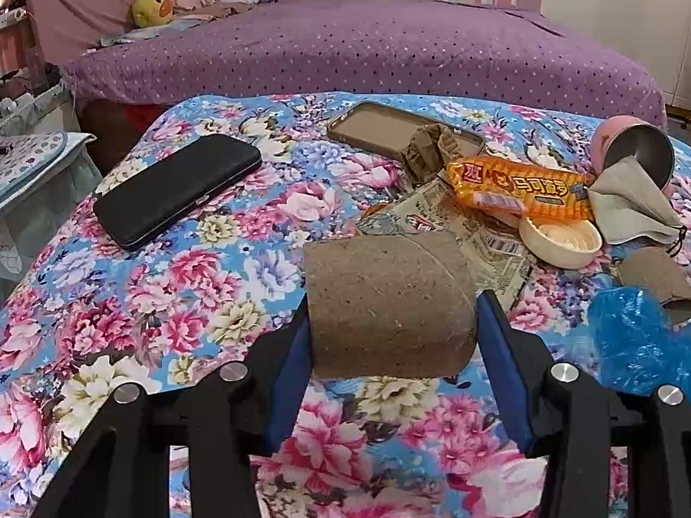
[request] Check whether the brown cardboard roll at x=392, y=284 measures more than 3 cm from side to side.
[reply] Yes
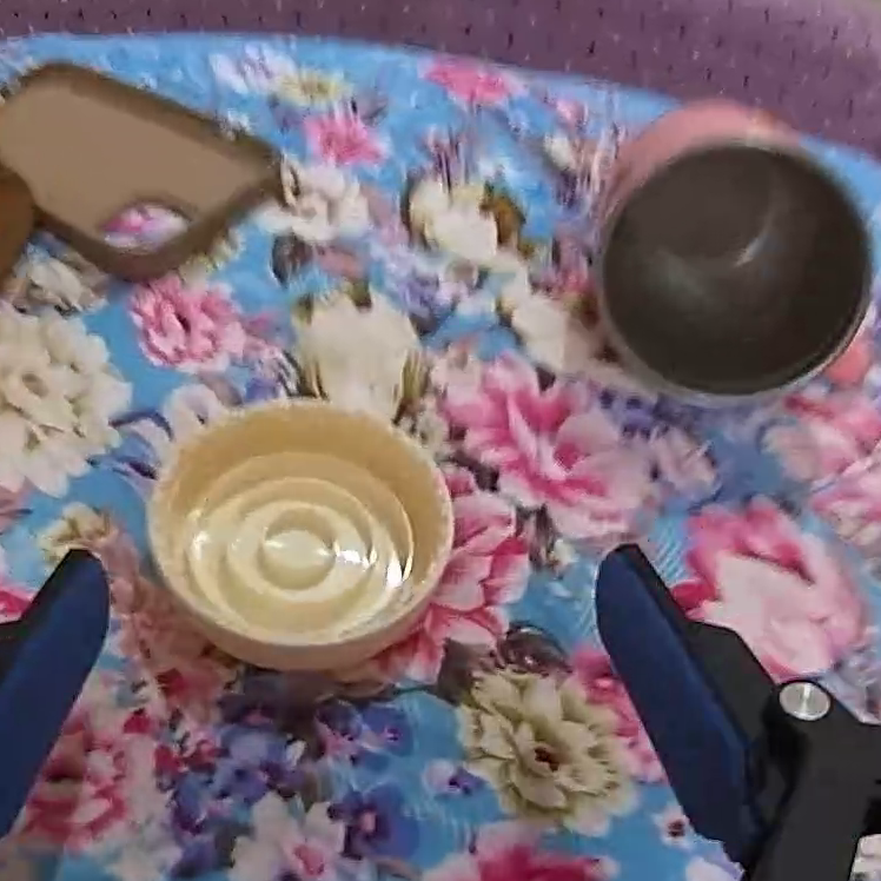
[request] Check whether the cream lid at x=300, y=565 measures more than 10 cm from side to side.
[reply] No
